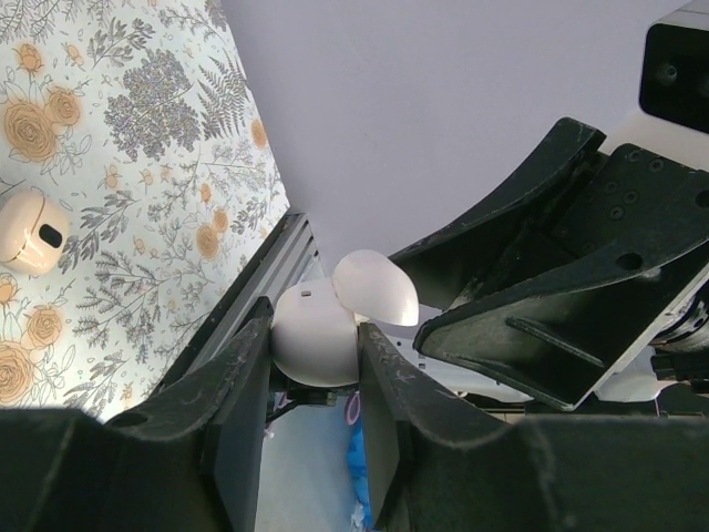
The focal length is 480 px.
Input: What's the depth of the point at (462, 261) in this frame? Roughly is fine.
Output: The depth is 0.21 m.
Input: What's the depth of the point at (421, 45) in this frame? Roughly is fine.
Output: The depth is 0.63 m.
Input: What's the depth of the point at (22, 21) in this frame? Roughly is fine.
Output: The depth is 0.33 m.
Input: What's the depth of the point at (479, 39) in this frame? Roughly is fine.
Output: The depth is 0.61 m.
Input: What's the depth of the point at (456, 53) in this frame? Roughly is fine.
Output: The depth is 0.63 m.
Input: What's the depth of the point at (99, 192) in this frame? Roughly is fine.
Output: The depth is 0.38 m.
